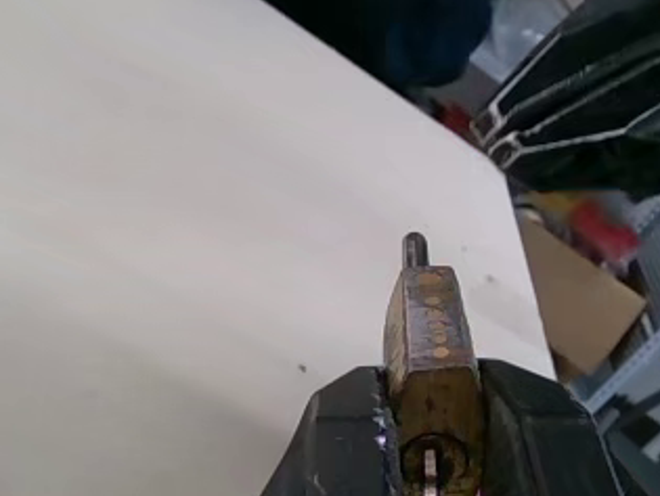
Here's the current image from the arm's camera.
camera to the point at x=447, y=434 distance pls
Use a full sentence.
Answer:
From the lens, the point at x=447, y=434 is about 3.6 inches away.
Could you check which is nearer to the camera, the point at x=74, y=220 or the point at x=151, y=384? Use a full sentence.
Answer:
When the point at x=74, y=220 and the point at x=151, y=384 are compared by distance to the camera, the closer is the point at x=151, y=384.
camera to the point at x=267, y=392 distance pls
Use a full sentence.
Answer:
The depth at the point at x=267, y=392 is 10.6 inches.
For this image, determine the depth of the point at x=283, y=381. Use a full sentence.
Answer:
The point at x=283, y=381 sits 11.0 inches from the camera.
Let me know how far beyond the point at x=51, y=218 the point at x=438, y=17 sits along the viewing direction. Use a full sentence.
Answer:
The distance from the camera to the point at x=438, y=17 minus the distance to the point at x=51, y=218 comes out to 23.3 inches.
I want to know how far the point at x=267, y=392 is from the point at x=447, y=434. Use a full sentence.
Answer:
The point at x=267, y=392 and the point at x=447, y=434 are 7.2 inches apart.
Q: distance between the point at x=51, y=218 and the point at x=151, y=384? Use a full sentence.
Answer:
The straight-line distance between the point at x=51, y=218 and the point at x=151, y=384 is 2.8 inches.
